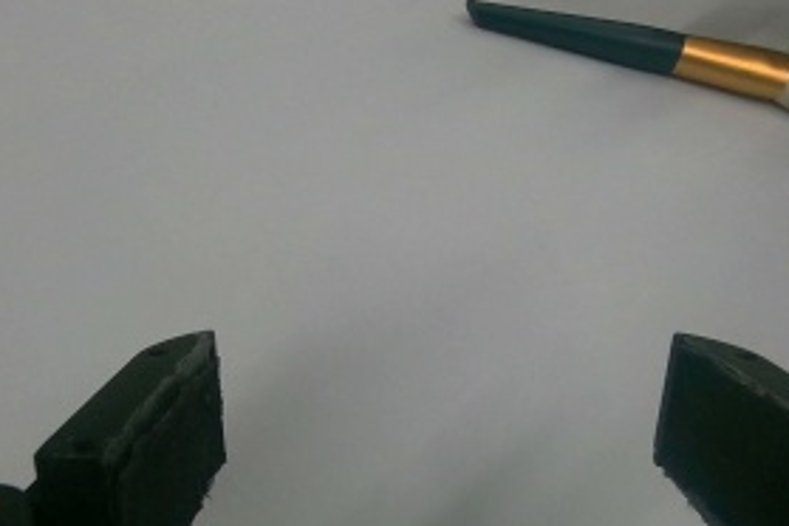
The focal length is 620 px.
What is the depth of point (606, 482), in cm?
17.5
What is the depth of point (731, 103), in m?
0.272
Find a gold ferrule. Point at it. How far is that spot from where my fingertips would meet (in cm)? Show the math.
Where the fingertips would meet: pixel (440, 371), depth: about 11.4 cm
Gold ferrule: pixel (739, 69), depth: about 26.5 cm
Ahead = object depth - fingertip depth = 26.5 - 11.4 = 15.1 cm
Right of the fingertips: about 14.3 cm
Down from the fingertips: about -12.1 cm
Distance = sqrt(ahead^2 + right^2 + down^2) = sqrt(15.1^2 + 14.3^2 + (-12.1)^2) = 24.1 cm
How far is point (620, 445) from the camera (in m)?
0.181
